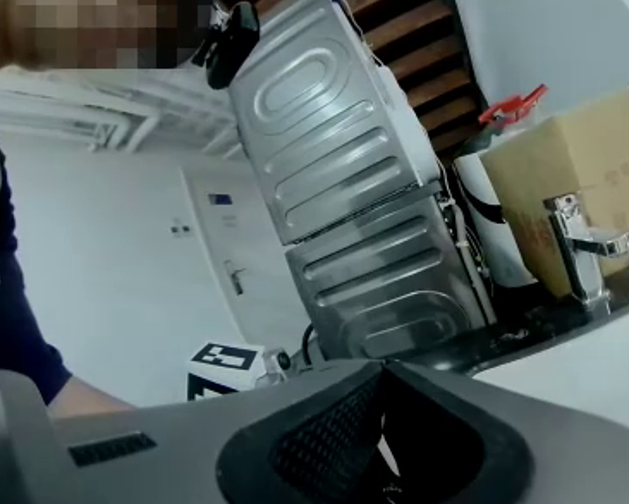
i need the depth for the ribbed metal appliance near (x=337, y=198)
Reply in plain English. The ribbed metal appliance near (x=337, y=198) is at a depth of 73 cm.
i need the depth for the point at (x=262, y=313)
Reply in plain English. The point at (x=262, y=313) is at a depth of 254 cm.
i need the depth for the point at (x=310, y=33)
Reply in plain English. The point at (x=310, y=33) is at a depth of 68 cm.
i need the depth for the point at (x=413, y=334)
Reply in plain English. The point at (x=413, y=334) is at a depth of 70 cm.
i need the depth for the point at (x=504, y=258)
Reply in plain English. The point at (x=504, y=258) is at a depth of 105 cm.
